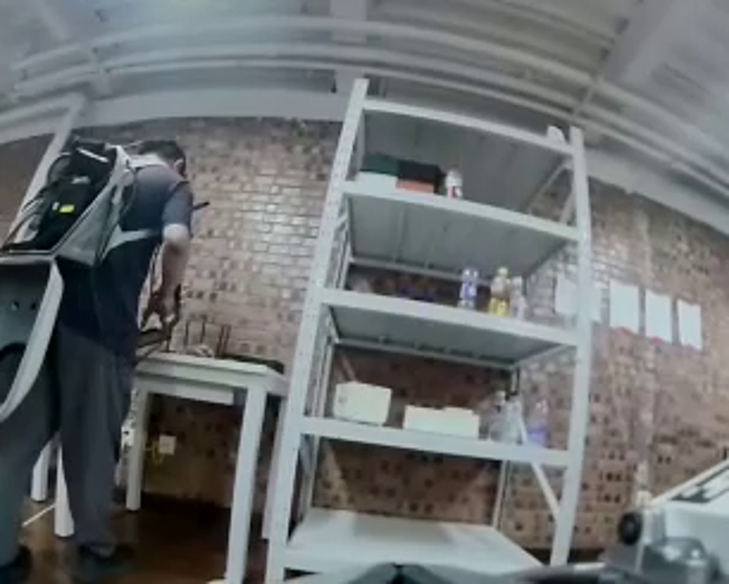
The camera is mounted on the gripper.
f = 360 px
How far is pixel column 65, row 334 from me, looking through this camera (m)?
approx. 0.82 m

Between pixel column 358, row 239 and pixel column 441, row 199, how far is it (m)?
approx. 0.48 m

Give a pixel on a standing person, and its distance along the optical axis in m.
column 84, row 358, 0.83 m

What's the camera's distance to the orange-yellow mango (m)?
This photo doesn't show any orange-yellow mango.

